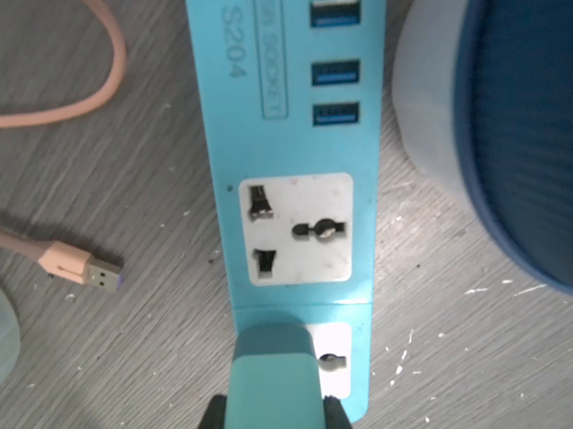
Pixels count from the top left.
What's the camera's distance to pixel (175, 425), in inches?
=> 6.4 in
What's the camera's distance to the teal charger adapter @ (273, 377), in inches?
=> 3.1 in
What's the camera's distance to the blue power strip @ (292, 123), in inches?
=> 3.1 in
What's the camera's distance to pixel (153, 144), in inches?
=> 4.6 in
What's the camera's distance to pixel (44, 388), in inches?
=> 6.1 in
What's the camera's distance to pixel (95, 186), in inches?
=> 4.8 in
